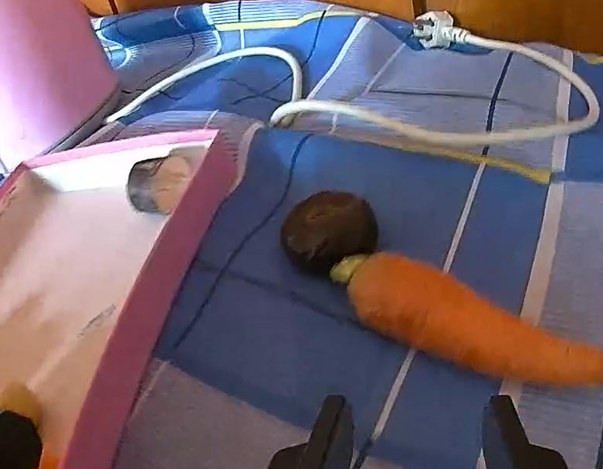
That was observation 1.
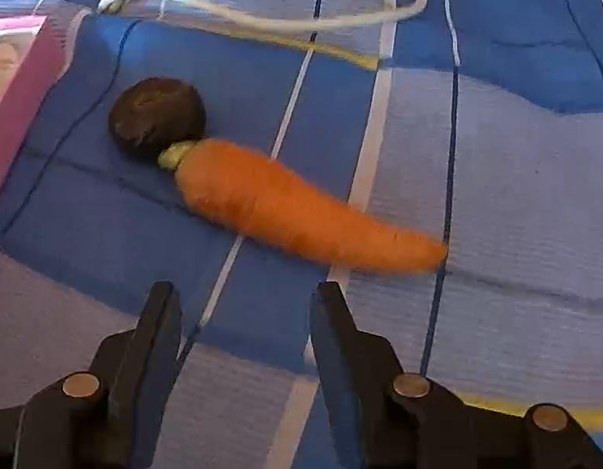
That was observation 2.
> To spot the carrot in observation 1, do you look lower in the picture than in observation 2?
yes
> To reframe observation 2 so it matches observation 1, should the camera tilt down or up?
up
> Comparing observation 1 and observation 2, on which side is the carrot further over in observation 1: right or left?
right
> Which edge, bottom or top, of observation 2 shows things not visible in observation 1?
bottom
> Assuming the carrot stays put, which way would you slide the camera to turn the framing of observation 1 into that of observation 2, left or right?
right
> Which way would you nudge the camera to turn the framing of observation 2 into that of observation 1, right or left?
left
